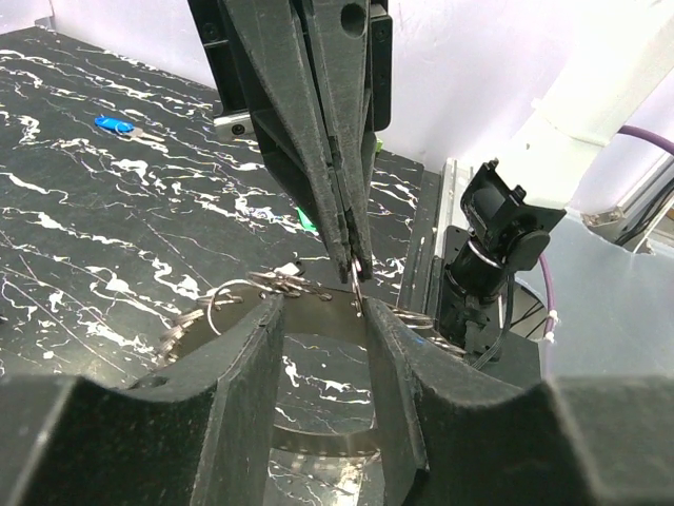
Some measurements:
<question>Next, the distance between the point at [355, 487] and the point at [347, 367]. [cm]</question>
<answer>10.0 cm</answer>
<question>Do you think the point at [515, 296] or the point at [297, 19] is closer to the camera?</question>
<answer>the point at [297, 19]</answer>
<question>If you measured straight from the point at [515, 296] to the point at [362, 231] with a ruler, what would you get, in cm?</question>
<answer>43.0 cm</answer>
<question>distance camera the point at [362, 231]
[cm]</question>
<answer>13.6 cm</answer>
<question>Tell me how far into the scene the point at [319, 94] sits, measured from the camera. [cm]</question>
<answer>13.1 cm</answer>
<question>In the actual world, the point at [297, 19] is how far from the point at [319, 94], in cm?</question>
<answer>2.3 cm</answer>
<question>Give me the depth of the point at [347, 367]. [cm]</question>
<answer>37.3 cm</answer>
